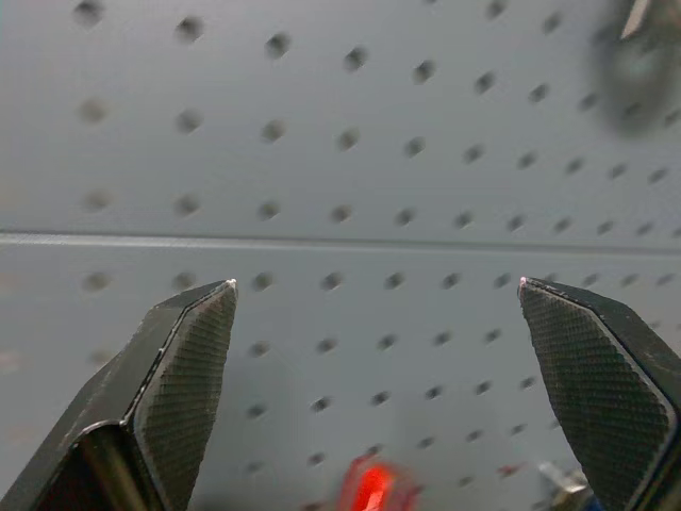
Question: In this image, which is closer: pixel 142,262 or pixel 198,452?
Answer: Pixel 198,452

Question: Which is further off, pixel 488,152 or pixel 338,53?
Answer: Pixel 488,152

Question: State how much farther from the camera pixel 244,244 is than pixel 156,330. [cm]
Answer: About 8.7 centimetres

